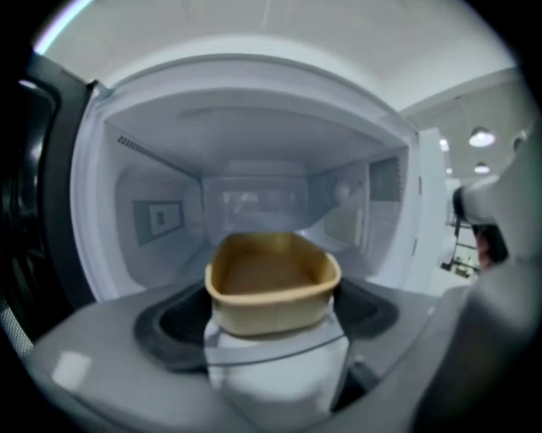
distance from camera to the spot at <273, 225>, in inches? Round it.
14 inches

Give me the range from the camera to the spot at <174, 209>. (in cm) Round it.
20 centimetres

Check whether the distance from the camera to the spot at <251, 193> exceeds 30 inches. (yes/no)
no

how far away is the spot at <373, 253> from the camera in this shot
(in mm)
155 millimetres

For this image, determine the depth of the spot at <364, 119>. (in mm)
74 millimetres

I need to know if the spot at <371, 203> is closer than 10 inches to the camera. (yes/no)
yes

